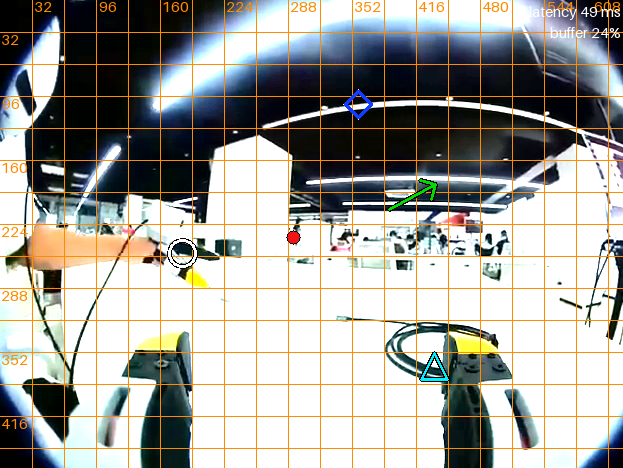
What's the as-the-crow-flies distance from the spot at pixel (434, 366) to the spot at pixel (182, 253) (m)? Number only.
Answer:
0.49
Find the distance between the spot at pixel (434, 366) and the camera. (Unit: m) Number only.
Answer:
0.19
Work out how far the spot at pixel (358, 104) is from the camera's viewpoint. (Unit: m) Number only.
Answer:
2.56
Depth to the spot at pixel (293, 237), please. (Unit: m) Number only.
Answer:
3.19
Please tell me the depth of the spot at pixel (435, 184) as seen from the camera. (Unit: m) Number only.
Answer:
4.81
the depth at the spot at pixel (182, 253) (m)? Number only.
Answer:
0.43
